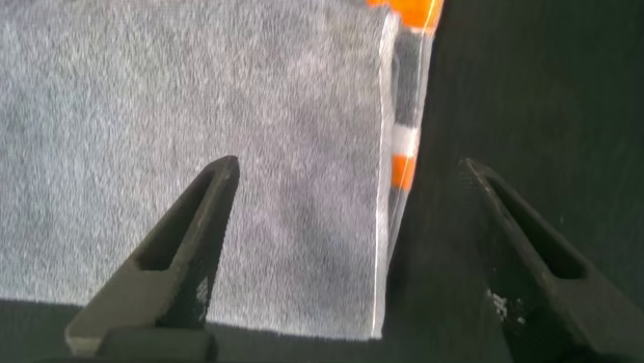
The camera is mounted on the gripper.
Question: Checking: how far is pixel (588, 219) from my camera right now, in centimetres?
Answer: About 17.7 cm from the camera.

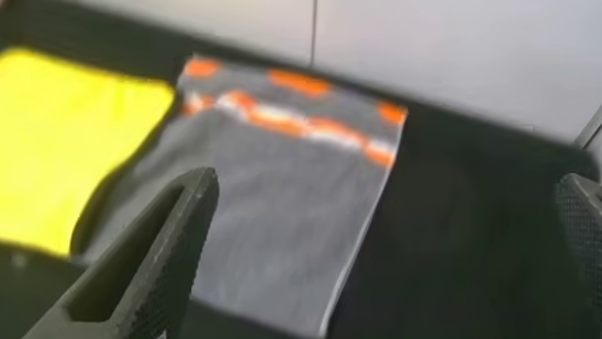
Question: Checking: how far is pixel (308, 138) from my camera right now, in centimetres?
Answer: About 60.8 cm from the camera.

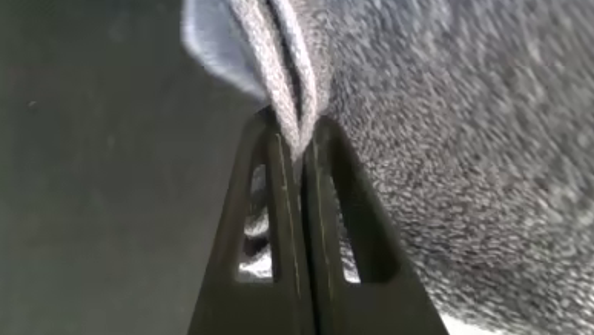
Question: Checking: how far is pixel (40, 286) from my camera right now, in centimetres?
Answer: About 24.9 cm from the camera.

